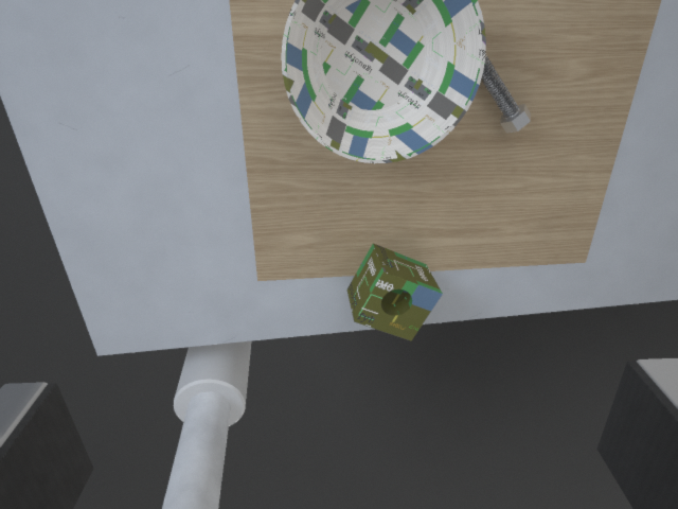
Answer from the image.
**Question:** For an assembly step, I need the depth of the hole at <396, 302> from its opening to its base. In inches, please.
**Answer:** 0.9 in

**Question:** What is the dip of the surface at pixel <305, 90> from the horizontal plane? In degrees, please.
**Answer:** 59°

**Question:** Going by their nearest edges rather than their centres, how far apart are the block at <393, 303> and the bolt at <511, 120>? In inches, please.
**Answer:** 6.6 in

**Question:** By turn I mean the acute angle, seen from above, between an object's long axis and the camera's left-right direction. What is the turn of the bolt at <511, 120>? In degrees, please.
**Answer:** 50°

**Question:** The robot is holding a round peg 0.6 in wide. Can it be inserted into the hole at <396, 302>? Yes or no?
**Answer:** yes

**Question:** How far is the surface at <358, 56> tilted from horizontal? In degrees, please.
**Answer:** 0°

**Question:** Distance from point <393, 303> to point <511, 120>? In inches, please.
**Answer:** 8.8 in

